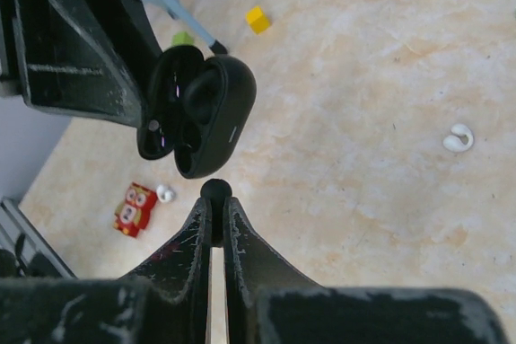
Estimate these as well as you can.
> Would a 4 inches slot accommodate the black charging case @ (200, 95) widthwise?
Yep.
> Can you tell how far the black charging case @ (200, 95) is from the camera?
6.8 inches.
